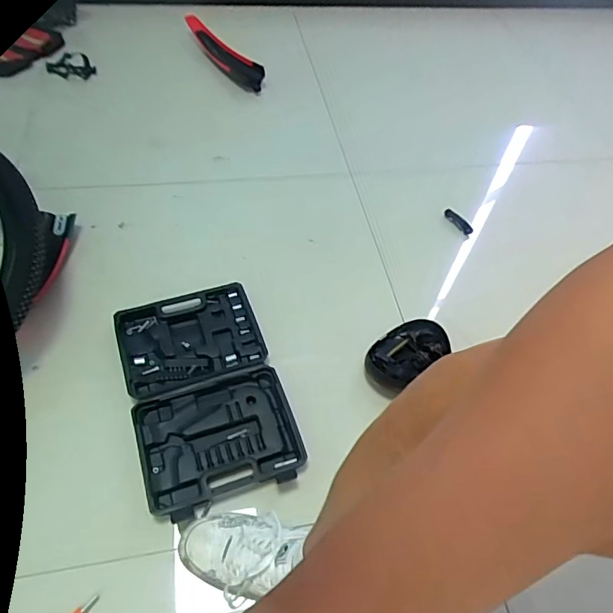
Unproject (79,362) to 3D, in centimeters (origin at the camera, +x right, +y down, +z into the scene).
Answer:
(-42.5, 10.4, 88.1)

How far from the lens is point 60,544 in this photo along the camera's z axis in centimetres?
67.1

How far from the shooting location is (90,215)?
39.23 inches

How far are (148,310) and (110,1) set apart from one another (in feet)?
4.321

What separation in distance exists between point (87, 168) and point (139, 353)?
1038 millimetres

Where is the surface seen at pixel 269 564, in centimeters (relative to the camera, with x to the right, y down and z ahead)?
(-4.5, 31.8, 58.0)

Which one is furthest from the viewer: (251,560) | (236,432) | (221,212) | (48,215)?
(221,212)

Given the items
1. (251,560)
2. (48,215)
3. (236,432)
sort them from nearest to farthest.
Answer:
(251,560), (236,432), (48,215)

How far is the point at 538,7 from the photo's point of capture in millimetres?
2003

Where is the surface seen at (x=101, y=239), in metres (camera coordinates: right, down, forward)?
(-0.448, -0.148, 1.030)

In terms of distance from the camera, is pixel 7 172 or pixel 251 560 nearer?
pixel 251 560

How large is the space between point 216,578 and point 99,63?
133.6 cm

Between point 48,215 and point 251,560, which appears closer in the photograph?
point 251,560

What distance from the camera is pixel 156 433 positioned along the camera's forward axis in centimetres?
75.8

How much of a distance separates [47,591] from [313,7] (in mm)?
1727

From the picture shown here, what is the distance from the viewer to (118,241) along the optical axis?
1047 mm

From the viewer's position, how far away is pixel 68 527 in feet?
2.257

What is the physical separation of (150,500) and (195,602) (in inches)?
6.20

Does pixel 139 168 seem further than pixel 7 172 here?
Yes

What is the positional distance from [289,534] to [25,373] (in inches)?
20.68

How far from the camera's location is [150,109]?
1448 millimetres

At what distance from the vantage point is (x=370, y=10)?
1732 millimetres

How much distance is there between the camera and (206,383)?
801 millimetres
